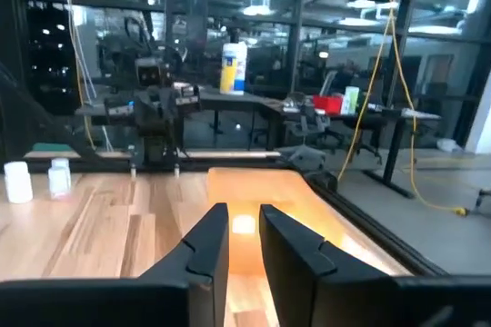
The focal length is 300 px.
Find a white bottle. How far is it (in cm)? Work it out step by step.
Location: (17, 177)
Edges: (16, 162), (20, 203)
Span in the image = sqrt((20 - 16)^2 + (203 - 162)^2) = 41 px
True span: about 7.8 cm
Depth = focal length * true span / span in the image = 300 * 7.8 / 41 = 57.1 cm
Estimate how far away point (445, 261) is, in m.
1.881
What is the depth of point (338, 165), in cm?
343.7
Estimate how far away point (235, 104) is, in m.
1.328
